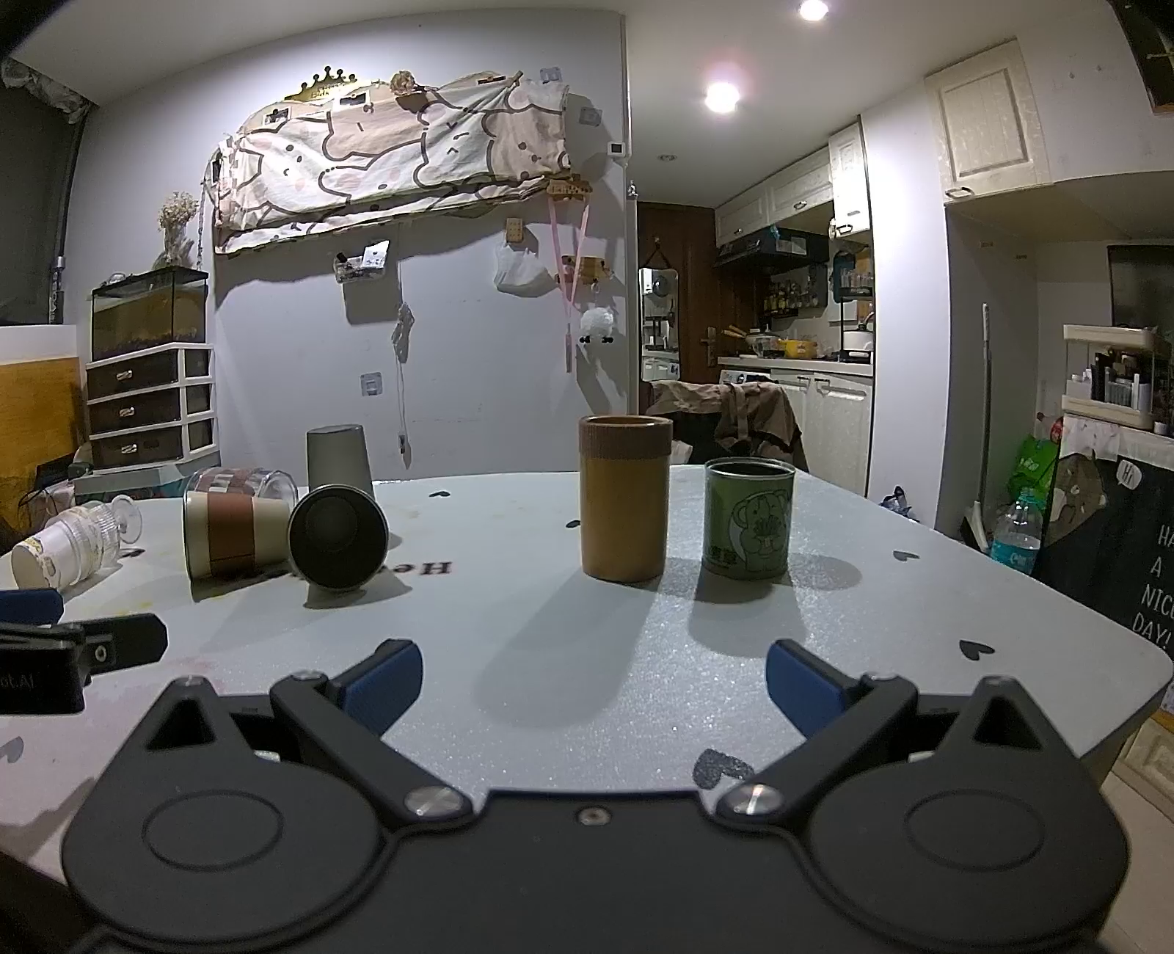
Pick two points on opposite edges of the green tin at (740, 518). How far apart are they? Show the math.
Actual size ≈ 7.0 cm
Edges: (704, 517), (791, 521)
Size in pixels = √((791 − 704)² + (521 − 517)²) = 87 px
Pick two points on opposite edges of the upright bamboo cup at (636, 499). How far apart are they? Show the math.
Actual size ≈ 6.7 cm
Edges: (580, 499), (668, 499)
Size in pixels = 668 − 580 = 88 px
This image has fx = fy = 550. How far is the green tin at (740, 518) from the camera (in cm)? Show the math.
Depth = focal length × actual size ÷ size in pixels = 550 × 7.0 ÷ 87 = 44.3 cm
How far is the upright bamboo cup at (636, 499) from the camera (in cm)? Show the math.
Depth = focal length × actual size ÷ size in pixels = 550 × 6.7 ÷ 88 = 41.9 cm
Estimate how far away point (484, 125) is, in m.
1.11
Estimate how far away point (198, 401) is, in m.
1.11
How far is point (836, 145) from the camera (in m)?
1.81
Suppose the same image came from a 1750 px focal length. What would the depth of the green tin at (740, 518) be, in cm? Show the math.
Depth = focal length × actual size ÷ size in pixels = 1750 × 7.0 ÷ 87 = 140.8 cm
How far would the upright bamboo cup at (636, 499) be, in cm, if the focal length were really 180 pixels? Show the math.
Depth = focal length × actual size ÷ size in pixels = 180 × 6.7 ÷ 88 = 13.7 cm
